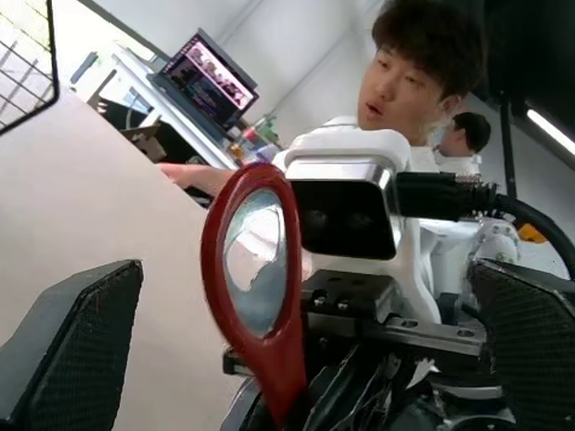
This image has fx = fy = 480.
Give a pixel on a person, and its distance along the optical axis in inches.
=> [422, 67], 34 in
